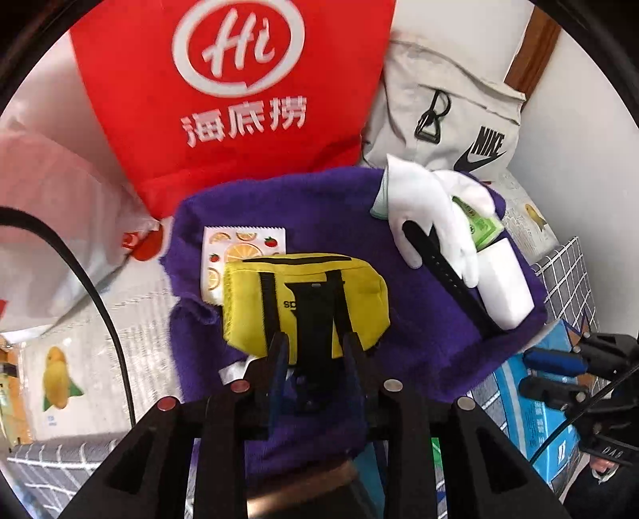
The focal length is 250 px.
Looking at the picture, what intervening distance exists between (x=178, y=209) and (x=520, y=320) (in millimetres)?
325

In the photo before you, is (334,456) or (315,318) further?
(315,318)

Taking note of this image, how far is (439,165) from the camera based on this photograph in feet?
0.799

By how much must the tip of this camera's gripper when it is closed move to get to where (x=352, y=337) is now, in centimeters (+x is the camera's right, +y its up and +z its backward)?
(1.8, 0.6, 1.7)

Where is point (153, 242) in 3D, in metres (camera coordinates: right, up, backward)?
(-0.159, 0.034, -0.202)

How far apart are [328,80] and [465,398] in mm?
211

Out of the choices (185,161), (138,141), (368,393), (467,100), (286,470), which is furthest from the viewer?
(467,100)

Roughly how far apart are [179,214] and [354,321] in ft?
0.524

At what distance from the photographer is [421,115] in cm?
20.1

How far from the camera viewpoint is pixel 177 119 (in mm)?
131

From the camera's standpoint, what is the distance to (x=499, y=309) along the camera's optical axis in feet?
0.596

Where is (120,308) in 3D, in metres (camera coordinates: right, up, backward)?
(-0.177, -0.028, -0.170)

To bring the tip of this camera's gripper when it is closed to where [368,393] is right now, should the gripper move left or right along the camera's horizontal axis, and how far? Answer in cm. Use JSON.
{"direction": "right", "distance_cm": 1.9}

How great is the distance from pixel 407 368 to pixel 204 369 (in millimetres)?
144

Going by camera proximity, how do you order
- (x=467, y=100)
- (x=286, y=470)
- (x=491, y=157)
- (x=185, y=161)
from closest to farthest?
(x=286, y=470)
(x=185, y=161)
(x=467, y=100)
(x=491, y=157)

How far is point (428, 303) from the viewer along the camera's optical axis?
0.200m

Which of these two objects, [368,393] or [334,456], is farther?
[334,456]

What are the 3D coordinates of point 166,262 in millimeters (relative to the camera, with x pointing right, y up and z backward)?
(-110, 11, -158)

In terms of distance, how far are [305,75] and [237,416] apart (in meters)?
0.203

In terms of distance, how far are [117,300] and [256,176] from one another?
17.6cm

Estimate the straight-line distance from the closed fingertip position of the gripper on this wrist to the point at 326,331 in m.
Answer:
0.022

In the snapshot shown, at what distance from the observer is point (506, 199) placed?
31.3 cm

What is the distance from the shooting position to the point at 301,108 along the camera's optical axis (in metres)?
0.160

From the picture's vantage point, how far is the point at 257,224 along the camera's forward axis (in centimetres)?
20.3

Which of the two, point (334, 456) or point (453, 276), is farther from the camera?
point (453, 276)

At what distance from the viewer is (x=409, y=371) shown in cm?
16.9

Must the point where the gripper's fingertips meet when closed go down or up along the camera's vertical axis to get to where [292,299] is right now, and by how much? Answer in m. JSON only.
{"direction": "up", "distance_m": 0.021}
